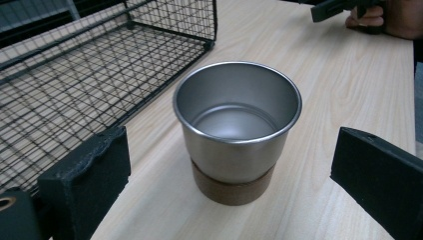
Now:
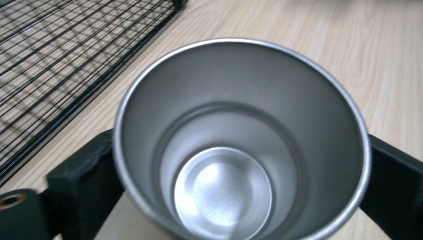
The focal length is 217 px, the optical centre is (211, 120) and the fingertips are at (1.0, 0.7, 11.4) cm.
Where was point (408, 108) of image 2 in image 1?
[383, 122]
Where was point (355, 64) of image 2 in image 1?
[343, 90]
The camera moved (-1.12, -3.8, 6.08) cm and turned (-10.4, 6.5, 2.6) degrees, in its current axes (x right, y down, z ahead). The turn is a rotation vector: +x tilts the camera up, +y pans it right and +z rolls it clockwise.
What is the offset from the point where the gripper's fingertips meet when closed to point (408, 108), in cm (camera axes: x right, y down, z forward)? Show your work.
In image 1: (383, 122)
Lens distortion: small
With the camera's turn undone = (383, 122) rotated by (10.4, -6.5, -2.6) degrees = (348, 77)
Disparity in x = 348 - 408 = -60 px
Pixels from centre = 348 - 211 = 137 px
Depth = (focal length * move right - pixels from centre * move ahead) / disparity = (217 * (-1.12) - 137 * 6.08) / (-60) = (-243.04 - 832.96) / (-60) = -1076 / (-60) = 17.9 cm
Right of the camera ≈ 16.4 cm
Down from the camera ≈ -1.0 cm
Offset = (right, down, depth) - fingertips = (16.4, -1.0, 17.9) - (1.0, 0.7, 11.4) = (15.4, -1.7, 6.5) cm
Would closing now pinch that exact spot? no
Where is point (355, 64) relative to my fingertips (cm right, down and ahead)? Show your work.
In image 1: (343, 90)
Lens distortion: small
With the camera's turn undone = (343, 90) rotated by (10.4, -6.5, -2.6) degrees = (314, 46)
Disparity in x = 314 - 355 = -41 px
Pixels from centre = 314 - 211 = 103 px
Depth = (focal length * move right - pixels from centre * move ahead) / disparity = (217 * (-1.12) - 103 * 6.08) / (-41) = (-243.04 - 626.24) / (-41) = -869.28 / (-41) = 21.2 cm
Right of the camera = (x - centre x) * depth / focal length = (355 - 211) * 21.2 / 217 = 14.1 cm
Down from the camera = (y - centre y) * depth / focal length = (64 - 120) * 21.2 / 217 = -5.5 cm
Offset = (right, down, depth) - fingertips = (14.1, -5.5, 21.2) - (1.0, 0.7, 11.4) = (13.1, -6.2, 9.8) cm
Would closing now pinch that exact spot? no
